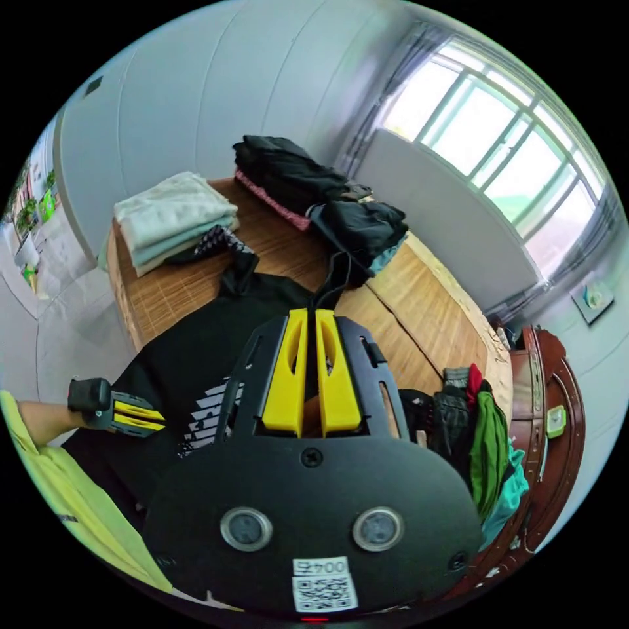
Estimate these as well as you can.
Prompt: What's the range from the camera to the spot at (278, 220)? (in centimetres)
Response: Estimated at 79.6 cm.

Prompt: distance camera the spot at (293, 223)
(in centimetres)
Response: The spot at (293, 223) sits about 78.0 cm away.

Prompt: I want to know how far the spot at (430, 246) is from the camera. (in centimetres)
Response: Close to 184.7 cm.

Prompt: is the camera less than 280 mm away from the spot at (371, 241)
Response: No

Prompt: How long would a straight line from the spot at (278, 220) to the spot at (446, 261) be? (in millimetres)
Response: It comes to 2018 mm.

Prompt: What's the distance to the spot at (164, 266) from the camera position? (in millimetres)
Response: Roughly 490 mm.

